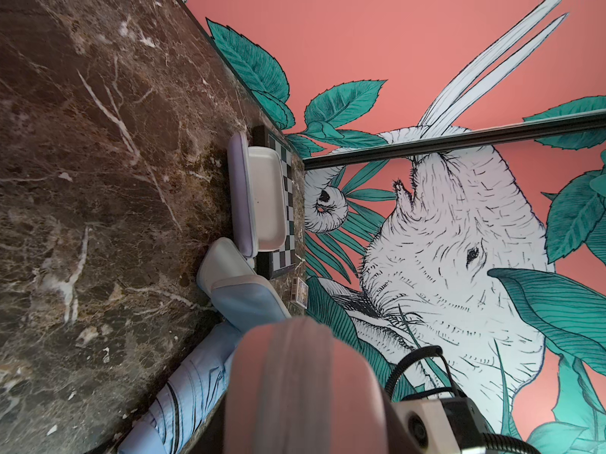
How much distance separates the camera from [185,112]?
330 mm

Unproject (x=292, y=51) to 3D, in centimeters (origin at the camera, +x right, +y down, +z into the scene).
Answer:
(-1.9, -31.0, 47.1)

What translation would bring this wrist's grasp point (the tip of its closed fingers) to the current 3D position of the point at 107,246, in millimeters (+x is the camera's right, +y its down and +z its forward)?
(-175, -32, 132)

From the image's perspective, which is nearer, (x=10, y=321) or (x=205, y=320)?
(x=10, y=321)

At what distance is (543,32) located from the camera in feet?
1.529

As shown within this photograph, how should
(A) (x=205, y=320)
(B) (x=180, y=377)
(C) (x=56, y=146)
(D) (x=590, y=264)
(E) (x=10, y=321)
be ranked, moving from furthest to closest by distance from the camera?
(D) (x=590, y=264), (A) (x=205, y=320), (B) (x=180, y=377), (C) (x=56, y=146), (E) (x=10, y=321)

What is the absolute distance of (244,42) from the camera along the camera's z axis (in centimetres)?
44.4

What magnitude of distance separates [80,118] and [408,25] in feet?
1.629

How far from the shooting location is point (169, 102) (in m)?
0.306

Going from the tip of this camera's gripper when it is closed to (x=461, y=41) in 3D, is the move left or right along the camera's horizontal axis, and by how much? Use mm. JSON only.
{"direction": "right", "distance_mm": 298}

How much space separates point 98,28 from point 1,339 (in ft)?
0.818

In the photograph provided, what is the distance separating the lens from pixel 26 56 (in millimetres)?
178

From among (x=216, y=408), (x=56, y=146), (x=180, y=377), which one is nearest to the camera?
(x=216, y=408)

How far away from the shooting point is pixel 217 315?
1.230 feet

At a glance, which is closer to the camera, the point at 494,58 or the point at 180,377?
the point at 180,377

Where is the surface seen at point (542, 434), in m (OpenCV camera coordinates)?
(0.577, 0.467, 0.640)

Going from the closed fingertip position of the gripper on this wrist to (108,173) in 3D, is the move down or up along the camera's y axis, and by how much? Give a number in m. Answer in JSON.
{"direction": "up", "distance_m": 0.094}

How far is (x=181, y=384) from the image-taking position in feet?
0.885

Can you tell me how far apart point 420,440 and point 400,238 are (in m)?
0.790

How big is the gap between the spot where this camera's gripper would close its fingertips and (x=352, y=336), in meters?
0.771

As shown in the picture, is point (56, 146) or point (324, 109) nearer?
point (56, 146)

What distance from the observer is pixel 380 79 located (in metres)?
0.557

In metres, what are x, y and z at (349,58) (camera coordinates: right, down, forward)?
(0.090, -0.311, 0.494)

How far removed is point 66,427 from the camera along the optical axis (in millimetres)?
193

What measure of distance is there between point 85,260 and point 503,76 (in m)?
0.794

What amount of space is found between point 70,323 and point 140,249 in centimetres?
8.0

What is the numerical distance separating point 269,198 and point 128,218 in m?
0.262
